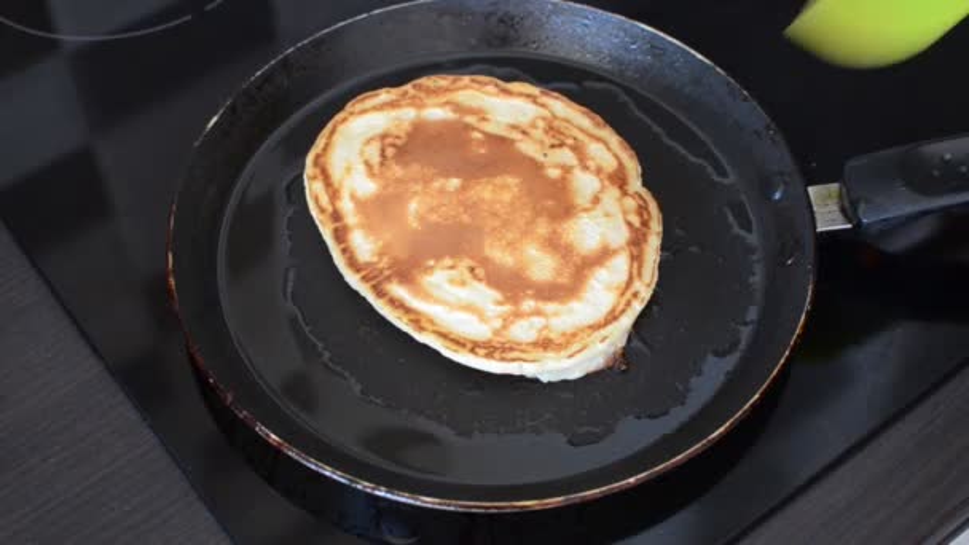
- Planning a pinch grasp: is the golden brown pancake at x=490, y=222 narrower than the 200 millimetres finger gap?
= yes
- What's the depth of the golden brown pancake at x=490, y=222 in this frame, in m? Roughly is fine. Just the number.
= 0.61
